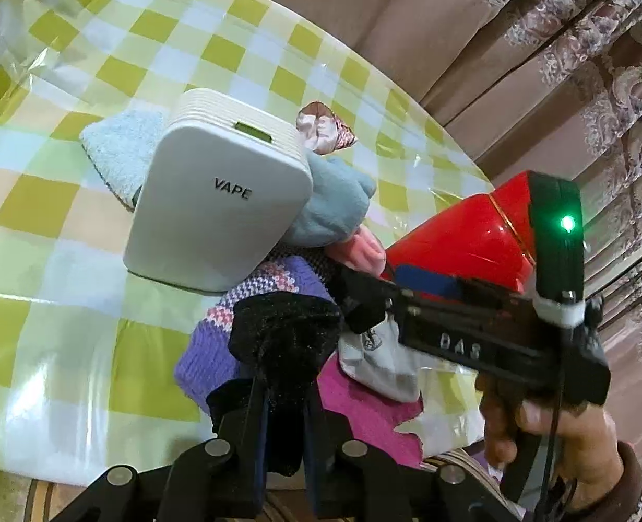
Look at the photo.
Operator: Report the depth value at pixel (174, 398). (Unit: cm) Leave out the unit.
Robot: 15.4
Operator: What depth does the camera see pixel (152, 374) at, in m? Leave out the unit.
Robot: 0.154
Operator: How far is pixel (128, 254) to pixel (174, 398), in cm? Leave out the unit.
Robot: 9.2
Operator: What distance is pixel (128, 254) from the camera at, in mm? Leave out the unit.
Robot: 171
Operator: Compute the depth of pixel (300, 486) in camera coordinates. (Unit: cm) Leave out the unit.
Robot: 17.2
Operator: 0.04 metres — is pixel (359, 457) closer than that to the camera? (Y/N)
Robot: N
